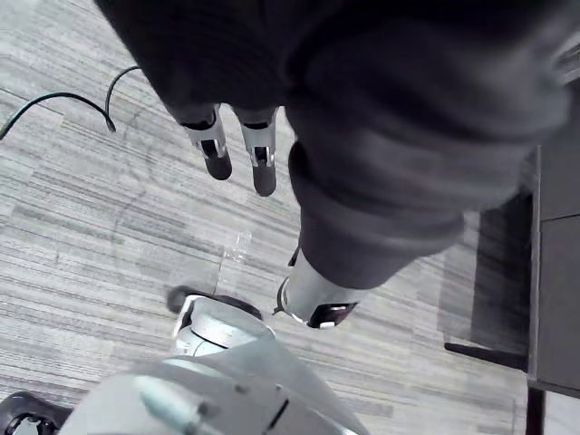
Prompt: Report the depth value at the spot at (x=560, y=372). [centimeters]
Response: 55.5 cm

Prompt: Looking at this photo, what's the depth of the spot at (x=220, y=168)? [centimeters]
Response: 18.3 cm

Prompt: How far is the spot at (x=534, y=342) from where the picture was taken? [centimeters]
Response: 61.1 cm

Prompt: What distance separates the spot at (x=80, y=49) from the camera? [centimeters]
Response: 53.5 cm

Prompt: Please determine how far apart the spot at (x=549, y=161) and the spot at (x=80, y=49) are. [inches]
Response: 44.0 in

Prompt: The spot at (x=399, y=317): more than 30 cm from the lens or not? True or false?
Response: true

